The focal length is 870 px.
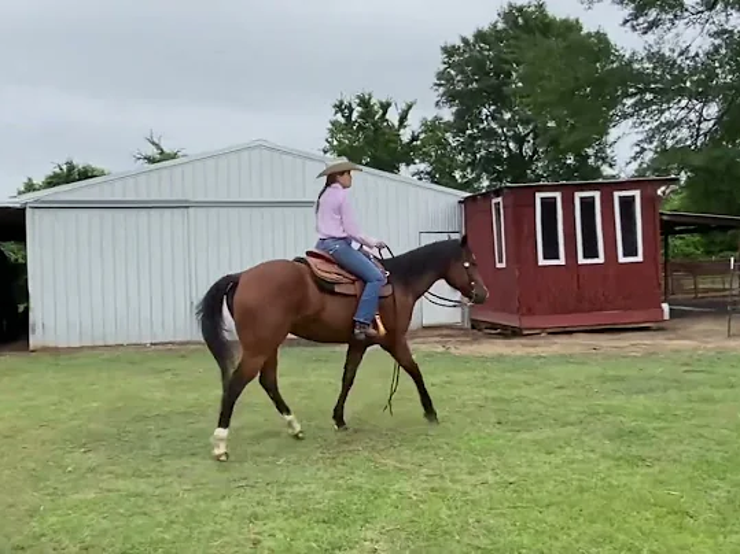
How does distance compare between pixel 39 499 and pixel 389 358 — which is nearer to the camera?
pixel 39 499

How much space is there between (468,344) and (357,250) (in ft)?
24.6

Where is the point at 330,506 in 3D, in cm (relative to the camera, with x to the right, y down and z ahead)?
(-20, 116, 442)

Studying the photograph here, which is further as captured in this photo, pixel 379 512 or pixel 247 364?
pixel 247 364

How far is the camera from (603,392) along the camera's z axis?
8105 mm

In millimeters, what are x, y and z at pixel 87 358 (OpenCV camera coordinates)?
(-4228, 1221, 13019)

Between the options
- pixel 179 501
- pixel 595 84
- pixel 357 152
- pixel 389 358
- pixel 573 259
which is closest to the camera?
pixel 179 501

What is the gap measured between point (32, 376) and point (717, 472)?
28.4 feet

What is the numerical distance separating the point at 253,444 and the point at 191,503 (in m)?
1.58

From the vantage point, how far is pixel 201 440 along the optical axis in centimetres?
635

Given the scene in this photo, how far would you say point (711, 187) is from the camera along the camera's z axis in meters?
22.7

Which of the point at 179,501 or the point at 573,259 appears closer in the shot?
the point at 179,501

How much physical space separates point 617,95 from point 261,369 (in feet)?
52.4

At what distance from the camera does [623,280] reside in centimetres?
1470

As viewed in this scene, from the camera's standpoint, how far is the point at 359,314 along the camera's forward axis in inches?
250

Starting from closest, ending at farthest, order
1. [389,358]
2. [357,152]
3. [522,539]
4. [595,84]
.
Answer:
[522,539], [389,358], [595,84], [357,152]

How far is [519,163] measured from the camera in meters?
40.8

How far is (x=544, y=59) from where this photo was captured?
68.9 feet

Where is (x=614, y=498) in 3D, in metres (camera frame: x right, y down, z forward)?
(1.23, 1.12, 4.42)

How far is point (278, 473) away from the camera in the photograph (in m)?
5.23

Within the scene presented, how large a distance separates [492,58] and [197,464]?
127 feet

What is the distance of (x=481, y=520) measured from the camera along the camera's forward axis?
13.5 feet

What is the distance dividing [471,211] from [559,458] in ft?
37.2
